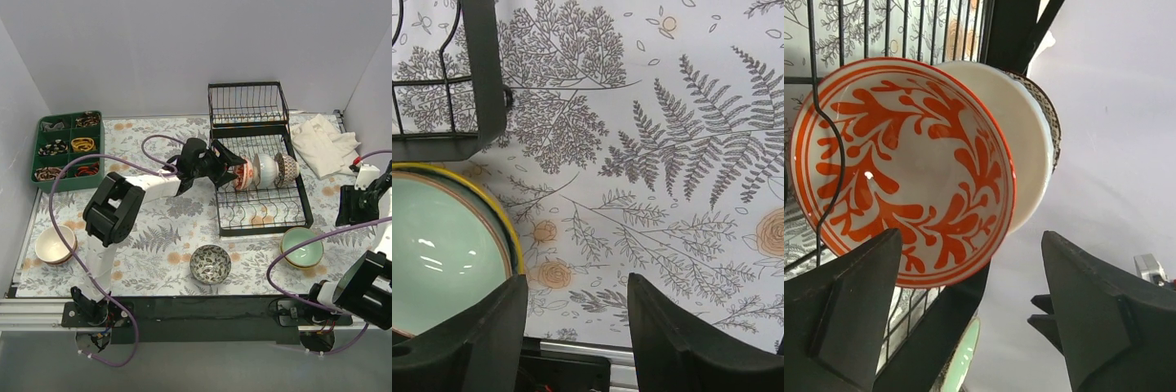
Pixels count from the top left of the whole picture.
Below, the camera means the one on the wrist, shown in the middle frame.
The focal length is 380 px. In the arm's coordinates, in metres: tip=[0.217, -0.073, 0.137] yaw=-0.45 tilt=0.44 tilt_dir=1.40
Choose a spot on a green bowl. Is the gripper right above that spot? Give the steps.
Green bowl: at (418, 252)
Where the gripper would land: (601, 181)
Error right in the image ≈ -0.124 m
Error up in the image ≈ -0.044 m
Image right, in the arm's axes = (cos(yaw), sin(yaw)) = (cos(-0.45), sin(-0.45)) = (0.900, -0.435)
Image up, in the arm's axes = (-sin(yaw), cos(yaw)) = (0.435, 0.900)
Move = error right · image right + error up · image up = -0.124 · (0.900, -0.435) + (-0.044) · (0.435, 0.900) = (-0.131, 0.014) m
Goal = tip + move = (0.217, -0.073) + (-0.131, 0.014) = (0.086, -0.059) m
Distance to move = √((-0.131)² + 0.014²) = 0.132 m
Lined up (within 0.02 m)? 0.132 ≥ 0.02, so no
